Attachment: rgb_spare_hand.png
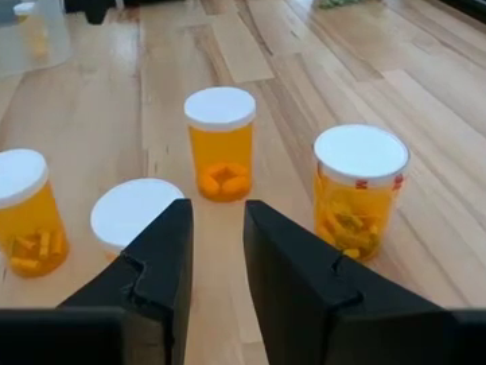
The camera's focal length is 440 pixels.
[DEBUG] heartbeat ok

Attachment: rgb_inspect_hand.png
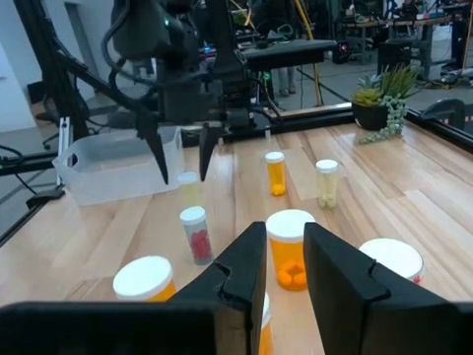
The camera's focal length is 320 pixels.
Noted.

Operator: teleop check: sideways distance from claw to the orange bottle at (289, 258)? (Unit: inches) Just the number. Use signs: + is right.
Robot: 0.7
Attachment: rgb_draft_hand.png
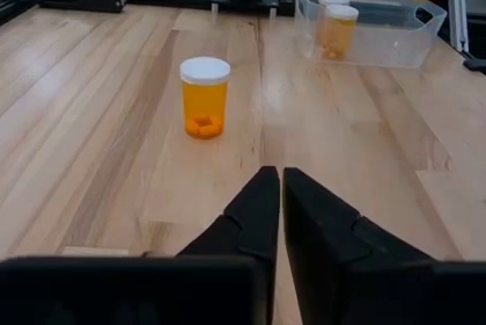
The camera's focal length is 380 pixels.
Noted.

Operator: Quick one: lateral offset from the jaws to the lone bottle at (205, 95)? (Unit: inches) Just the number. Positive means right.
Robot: -2.1
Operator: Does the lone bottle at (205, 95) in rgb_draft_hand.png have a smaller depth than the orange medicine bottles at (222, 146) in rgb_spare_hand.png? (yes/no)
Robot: No
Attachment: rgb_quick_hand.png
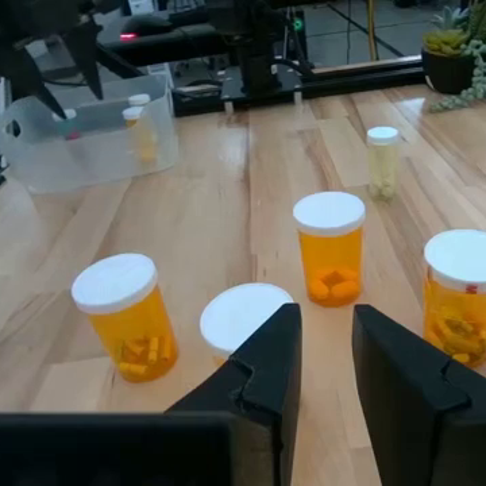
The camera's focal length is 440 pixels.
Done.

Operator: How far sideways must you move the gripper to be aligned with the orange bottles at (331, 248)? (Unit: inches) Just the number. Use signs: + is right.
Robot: 0.6
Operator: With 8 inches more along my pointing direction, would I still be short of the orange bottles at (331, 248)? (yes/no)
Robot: No
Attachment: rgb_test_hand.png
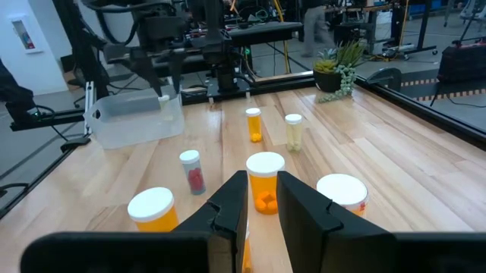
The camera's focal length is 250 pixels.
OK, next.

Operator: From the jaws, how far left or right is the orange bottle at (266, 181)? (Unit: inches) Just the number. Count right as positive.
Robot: 0.7
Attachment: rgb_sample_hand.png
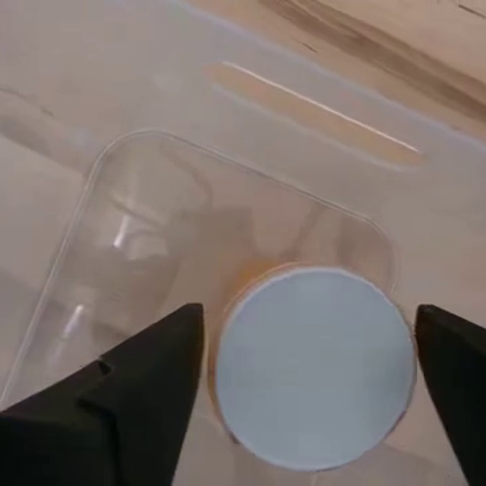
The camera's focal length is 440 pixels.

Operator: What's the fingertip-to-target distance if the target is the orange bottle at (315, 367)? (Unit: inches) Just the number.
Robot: 0.7
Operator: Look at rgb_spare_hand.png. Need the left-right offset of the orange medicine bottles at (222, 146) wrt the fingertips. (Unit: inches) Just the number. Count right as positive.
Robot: 0.6
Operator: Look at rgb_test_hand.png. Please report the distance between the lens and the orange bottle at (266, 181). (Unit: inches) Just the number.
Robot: 11.0
